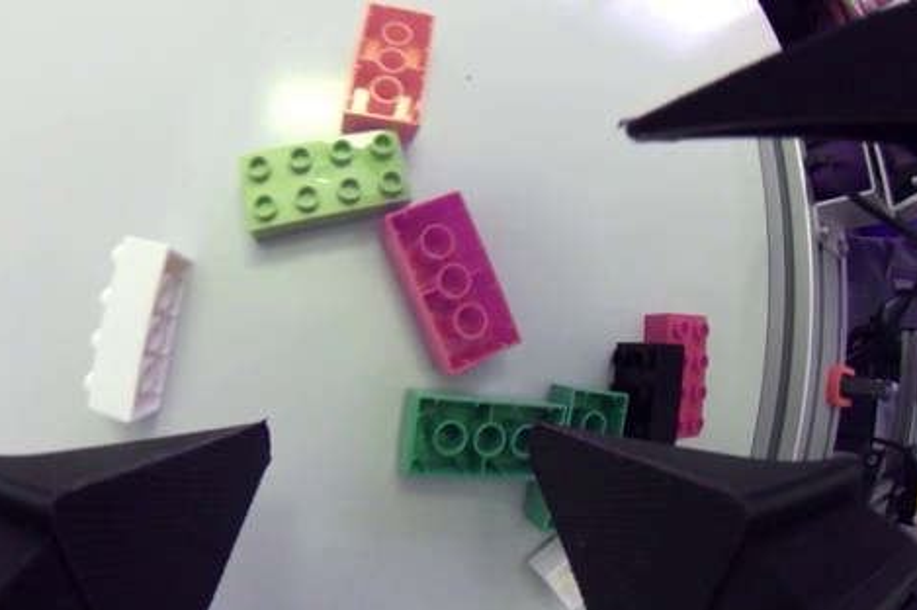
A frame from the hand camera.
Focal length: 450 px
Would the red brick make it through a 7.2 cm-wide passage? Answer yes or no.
Yes.
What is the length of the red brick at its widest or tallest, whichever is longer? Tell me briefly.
Estimated 6.4 cm.
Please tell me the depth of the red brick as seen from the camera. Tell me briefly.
Roughly 16.6 cm.
